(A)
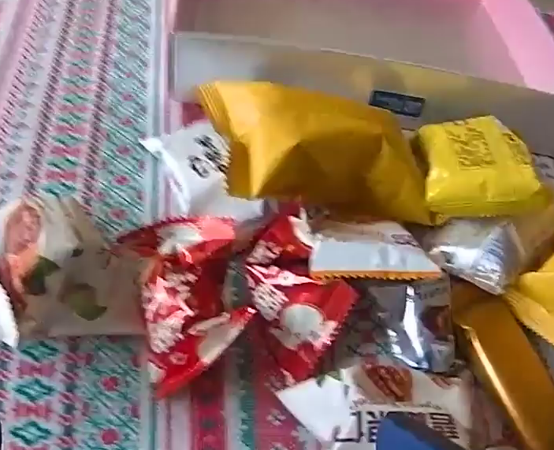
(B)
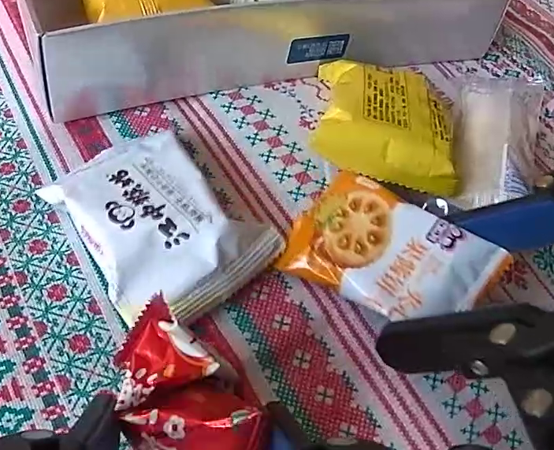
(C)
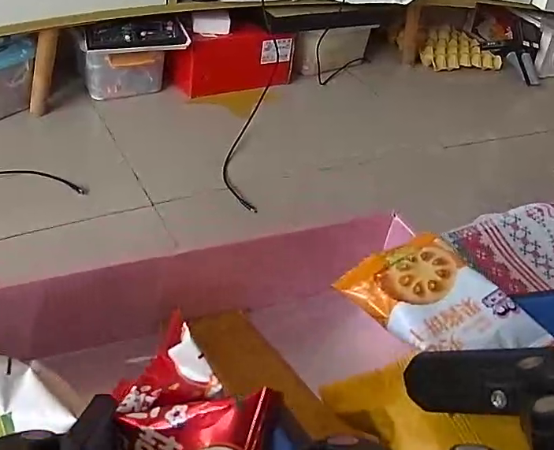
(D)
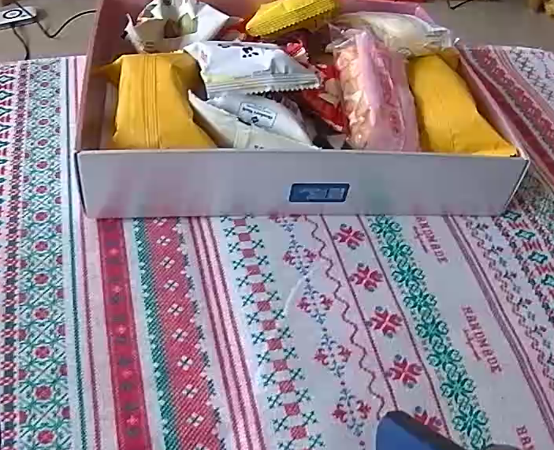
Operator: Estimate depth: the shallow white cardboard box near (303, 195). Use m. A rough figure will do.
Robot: 0.31 meters
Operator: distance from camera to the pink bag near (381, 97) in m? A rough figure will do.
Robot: 0.32 meters
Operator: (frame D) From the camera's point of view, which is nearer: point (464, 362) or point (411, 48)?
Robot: Point (464, 362)
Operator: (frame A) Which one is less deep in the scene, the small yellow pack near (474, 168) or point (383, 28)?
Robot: The small yellow pack near (474, 168)
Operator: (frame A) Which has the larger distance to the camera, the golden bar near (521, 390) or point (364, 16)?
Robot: Point (364, 16)
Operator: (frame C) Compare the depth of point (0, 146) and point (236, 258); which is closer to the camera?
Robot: Point (236, 258)
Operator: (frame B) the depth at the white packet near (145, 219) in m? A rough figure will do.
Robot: 0.19 meters
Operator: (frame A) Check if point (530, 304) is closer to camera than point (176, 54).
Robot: Yes
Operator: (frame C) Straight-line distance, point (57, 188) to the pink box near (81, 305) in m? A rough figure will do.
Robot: 0.68 meters
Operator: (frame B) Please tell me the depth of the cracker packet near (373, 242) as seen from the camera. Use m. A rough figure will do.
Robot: 0.20 meters
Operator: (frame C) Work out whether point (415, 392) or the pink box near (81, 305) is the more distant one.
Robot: The pink box near (81, 305)
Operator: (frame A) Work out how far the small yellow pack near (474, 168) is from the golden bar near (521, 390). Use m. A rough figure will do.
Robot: 0.10 meters
